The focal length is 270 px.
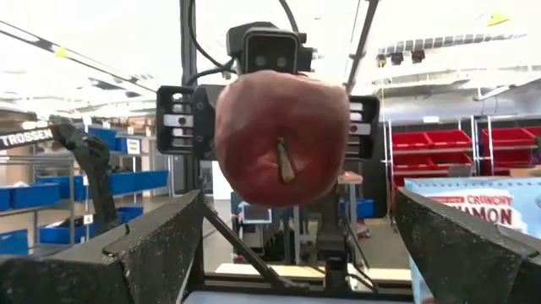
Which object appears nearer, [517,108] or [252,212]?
[252,212]

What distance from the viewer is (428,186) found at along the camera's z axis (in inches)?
18.43

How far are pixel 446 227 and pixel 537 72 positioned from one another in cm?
569.7

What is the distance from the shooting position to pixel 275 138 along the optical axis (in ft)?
0.332

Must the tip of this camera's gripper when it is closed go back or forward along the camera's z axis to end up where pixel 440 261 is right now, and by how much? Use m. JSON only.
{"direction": "back", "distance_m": 0.029}

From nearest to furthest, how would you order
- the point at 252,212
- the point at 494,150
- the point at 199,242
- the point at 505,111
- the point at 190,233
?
the point at 190,233 < the point at 199,242 < the point at 252,212 < the point at 494,150 < the point at 505,111

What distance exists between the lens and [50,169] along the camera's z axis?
3.234 meters

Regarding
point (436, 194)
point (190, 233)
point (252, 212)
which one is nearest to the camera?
point (190, 233)

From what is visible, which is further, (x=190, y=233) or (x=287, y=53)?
(x=287, y=53)

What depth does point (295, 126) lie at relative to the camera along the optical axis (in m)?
0.100

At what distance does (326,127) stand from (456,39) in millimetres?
4514

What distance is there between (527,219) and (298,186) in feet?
1.579

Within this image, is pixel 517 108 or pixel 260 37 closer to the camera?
pixel 260 37

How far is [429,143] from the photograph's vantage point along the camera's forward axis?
3.835m

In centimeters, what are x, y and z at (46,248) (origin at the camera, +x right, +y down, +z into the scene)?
(-257.1, 108.5, 307.5)

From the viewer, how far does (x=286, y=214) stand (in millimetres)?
2788

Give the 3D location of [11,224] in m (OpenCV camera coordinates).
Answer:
(-2.735, 0.742, 2.839)

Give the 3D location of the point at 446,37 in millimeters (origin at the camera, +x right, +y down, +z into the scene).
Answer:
(2336, -1548, 3585)

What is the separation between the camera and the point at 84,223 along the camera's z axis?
326.3 centimetres

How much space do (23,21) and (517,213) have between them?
3.503 m

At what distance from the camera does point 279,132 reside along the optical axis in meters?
0.100

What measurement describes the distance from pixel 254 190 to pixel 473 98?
5555 mm

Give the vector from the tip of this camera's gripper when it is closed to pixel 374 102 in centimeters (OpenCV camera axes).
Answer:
(7.8, -6.3, 12.4)

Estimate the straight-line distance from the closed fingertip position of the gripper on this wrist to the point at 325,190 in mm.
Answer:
12

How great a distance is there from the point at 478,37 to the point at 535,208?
13.840 ft

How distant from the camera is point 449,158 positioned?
3766mm

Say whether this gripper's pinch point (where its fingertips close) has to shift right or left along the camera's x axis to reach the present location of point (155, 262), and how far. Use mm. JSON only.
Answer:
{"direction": "left", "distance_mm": 41}
